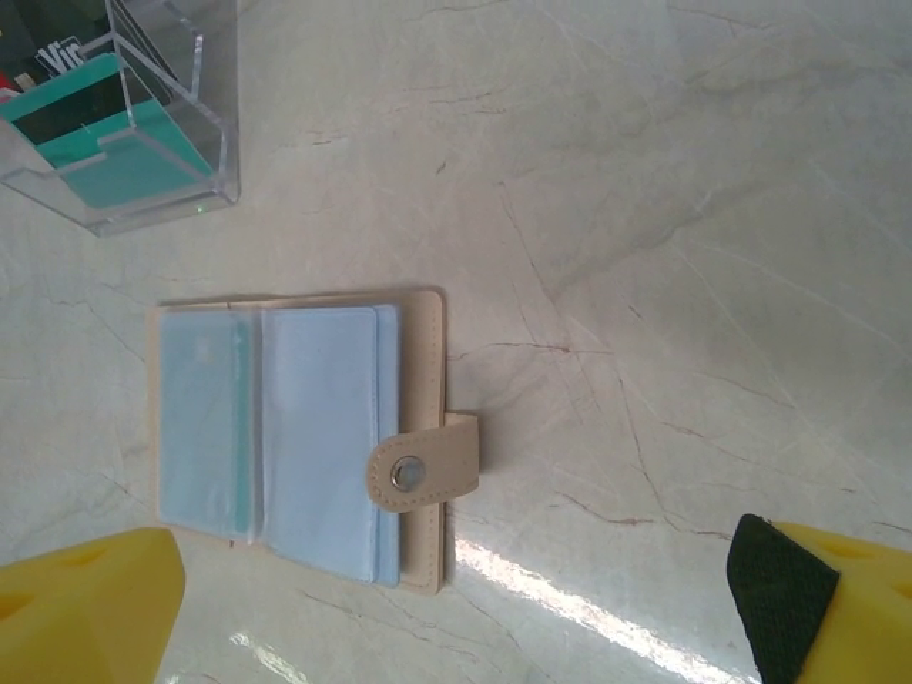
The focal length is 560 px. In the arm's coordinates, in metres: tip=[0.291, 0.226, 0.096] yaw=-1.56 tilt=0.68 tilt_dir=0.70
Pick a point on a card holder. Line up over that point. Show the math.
Card holder: at (435, 438)
Spot straight below the gripper: (587, 470)
Gap right in the image ~ -0.038 m
Gap up in the image ~ 0.010 m
Image right, in the arm's axes = (cos(yaw), sin(yaw)) = (cos(-1.56), sin(-1.56)) = (0.011, -1.000)
Image up, in the arm's axes = (-sin(yaw), cos(yaw)) = (1.000, 0.011)
Move = gap right * image right + gap up * image up = -0.038 * (0.011, -1.000) + 0.010 * (1.000, 0.011) = (0.010, 0.038) m
Goal = tip + move = (0.291, 0.226) + (0.010, 0.038) = (0.301, 0.264) m
Length of the move = sqrt(0.010**2 + 0.038**2) = 0.039 m
Lined up already (within 0.02 m)? 0.039 >= 0.02, so no
